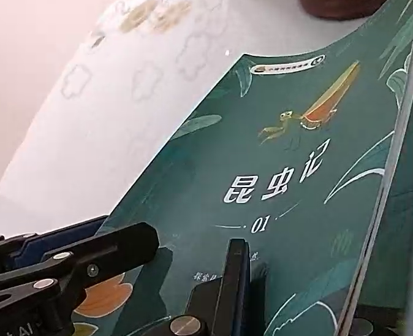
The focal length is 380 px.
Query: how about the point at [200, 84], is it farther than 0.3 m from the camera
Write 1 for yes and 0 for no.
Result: 1
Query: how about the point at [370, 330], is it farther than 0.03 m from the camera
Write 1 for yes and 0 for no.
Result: 1
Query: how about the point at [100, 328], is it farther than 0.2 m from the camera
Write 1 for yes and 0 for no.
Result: 0
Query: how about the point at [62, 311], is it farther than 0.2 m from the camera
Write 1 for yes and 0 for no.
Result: 0
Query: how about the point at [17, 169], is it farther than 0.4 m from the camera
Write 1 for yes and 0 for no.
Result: 1
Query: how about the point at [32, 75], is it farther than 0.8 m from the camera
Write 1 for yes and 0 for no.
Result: 1
